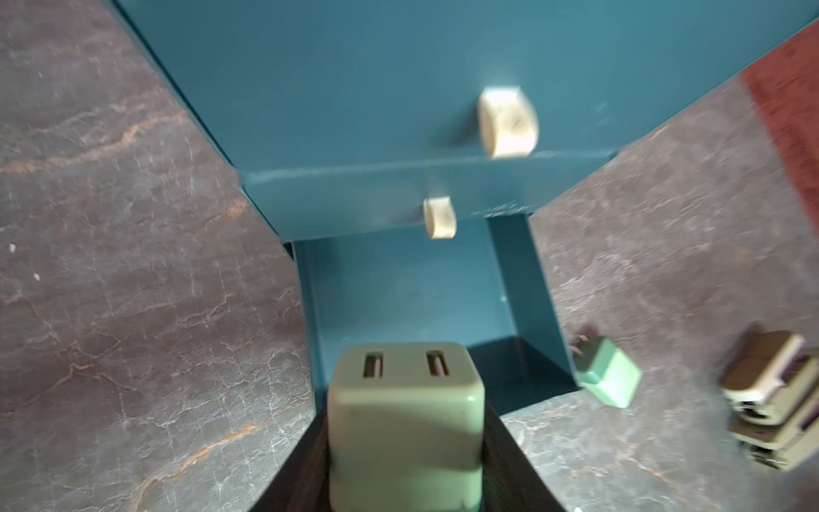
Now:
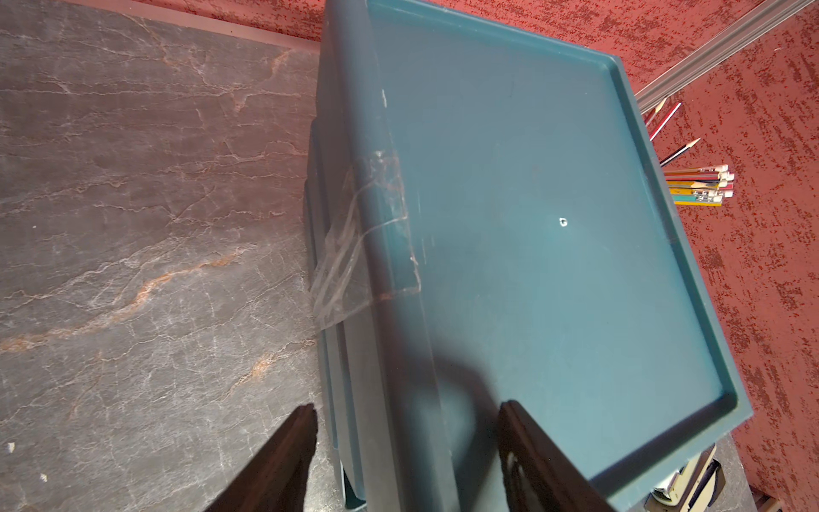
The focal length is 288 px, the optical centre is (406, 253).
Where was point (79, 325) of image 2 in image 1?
[73, 156]
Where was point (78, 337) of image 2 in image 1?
[71, 166]
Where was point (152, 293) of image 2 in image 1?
[136, 135]
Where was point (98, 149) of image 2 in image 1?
[95, 14]
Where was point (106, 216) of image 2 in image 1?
[99, 69]
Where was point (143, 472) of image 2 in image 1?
[120, 286]
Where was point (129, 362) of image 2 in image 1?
[113, 191]
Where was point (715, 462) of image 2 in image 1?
out of view
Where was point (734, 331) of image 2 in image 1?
out of view
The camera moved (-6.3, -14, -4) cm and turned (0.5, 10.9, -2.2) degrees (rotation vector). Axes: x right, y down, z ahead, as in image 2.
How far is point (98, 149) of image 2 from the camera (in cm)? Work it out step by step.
Match in image 1: (95, 14)
Lens distortion: small, but non-square pixels can throw off triangulation
Depth ≈ 25.9 cm
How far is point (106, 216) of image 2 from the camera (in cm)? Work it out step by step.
Match in image 1: (99, 69)
Lens distortion: small, but non-square pixels can throw off triangulation
Depth ≈ 24.9 cm
